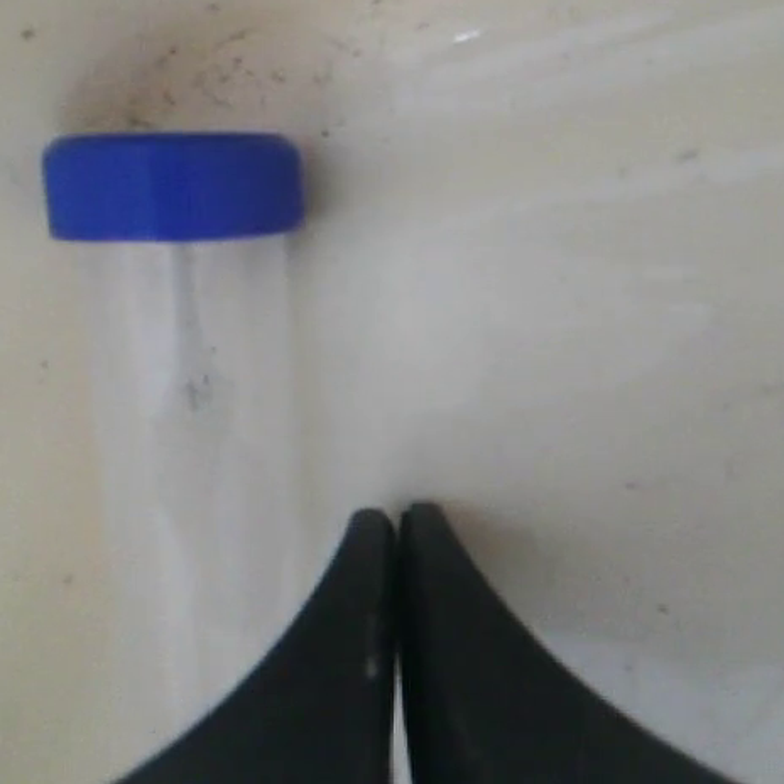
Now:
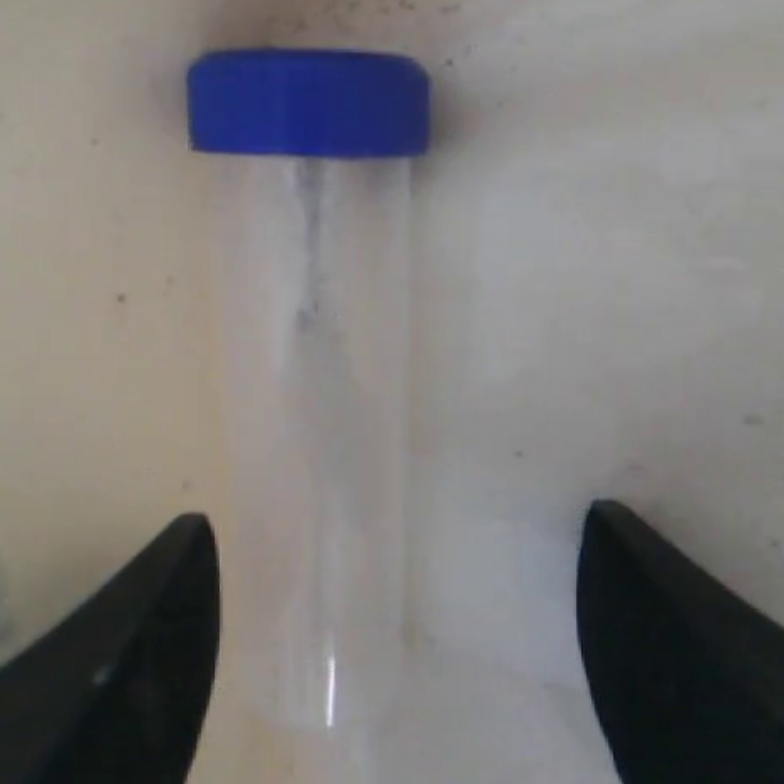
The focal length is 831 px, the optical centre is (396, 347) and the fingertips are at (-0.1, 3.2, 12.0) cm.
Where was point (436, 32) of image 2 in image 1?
[310, 103]
